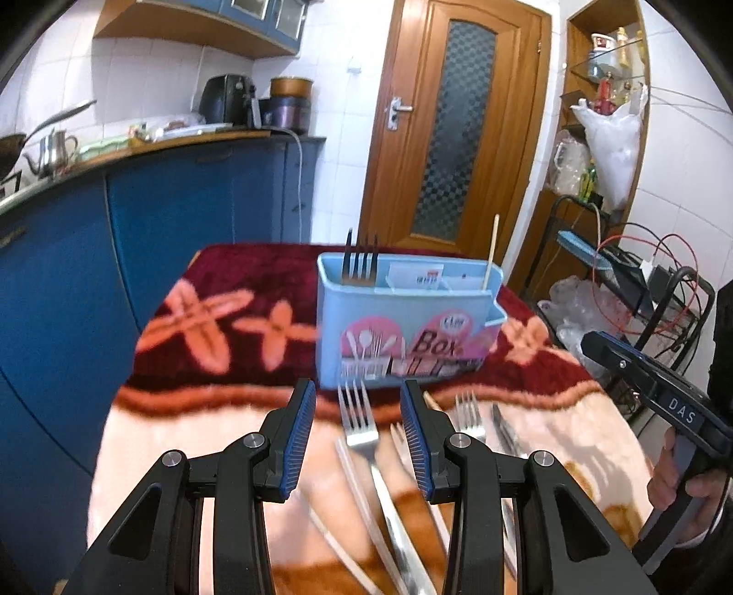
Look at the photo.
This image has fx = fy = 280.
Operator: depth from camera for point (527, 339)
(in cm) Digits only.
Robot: 37.5
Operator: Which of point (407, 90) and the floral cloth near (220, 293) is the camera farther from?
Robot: point (407, 90)
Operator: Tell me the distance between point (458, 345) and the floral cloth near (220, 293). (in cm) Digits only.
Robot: 29.8
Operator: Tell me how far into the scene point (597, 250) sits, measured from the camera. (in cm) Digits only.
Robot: 36.5
